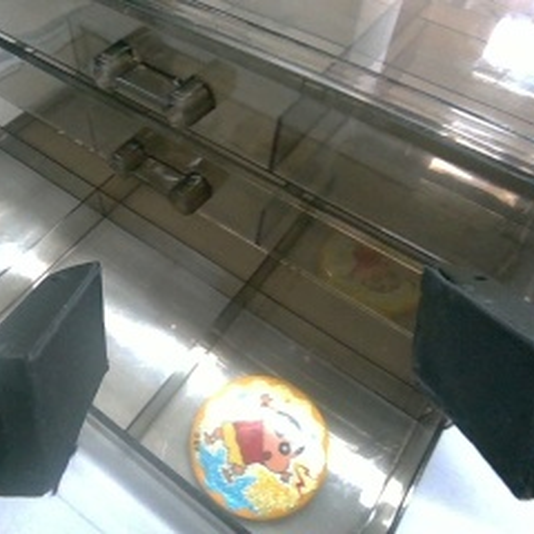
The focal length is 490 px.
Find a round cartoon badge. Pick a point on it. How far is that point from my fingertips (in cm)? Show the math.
Where the fingertips would meet: at (255, 294), depth ~ 11.2 cm
Round cartoon badge: at (259, 428), depth ~ 15.5 cm
Forward = object depth - fingertip depth = 15.5 - 11.2 = 4.3 cm
Right of the fingertips ~ 0.5 cm
Down from the fingertips ~ 4.5 cm
Total distance = sqrt(forward**2 + right**2 + down**2) = sqrt(4.3**2 + 0.5**2 + 4.5**2) = 6.2 cm
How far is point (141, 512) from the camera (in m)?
0.15
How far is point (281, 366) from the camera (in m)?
0.17
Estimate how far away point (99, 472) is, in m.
0.15
